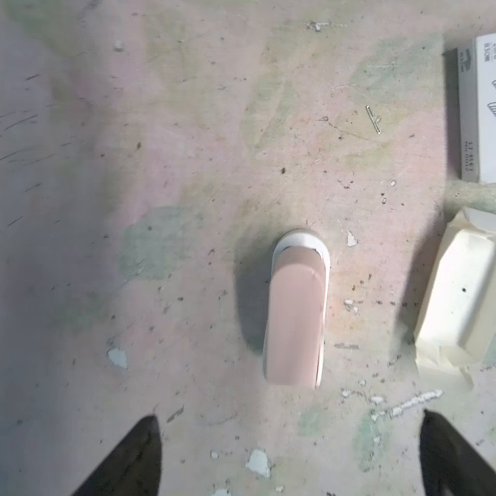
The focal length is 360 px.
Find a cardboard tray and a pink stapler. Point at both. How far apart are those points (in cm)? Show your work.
Cardboard tray: pixel (466, 293), depth ≈ 16.6 cm
Pink stapler: pixel (295, 315), depth ≈ 15.4 cm
Gap across the image ≈ 7.8 cm
Depth gap = 16.6 - 15.4 = 1.2 cm
Straight-line distance = √(gap across the image² + depth gap²) = √(7.8² + 1.2²) = 7.9 cm
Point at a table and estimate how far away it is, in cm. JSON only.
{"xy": [7, 147], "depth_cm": 16.9}
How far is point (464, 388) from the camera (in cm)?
18.3
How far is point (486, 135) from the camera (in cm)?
14.2
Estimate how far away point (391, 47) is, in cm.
15.5
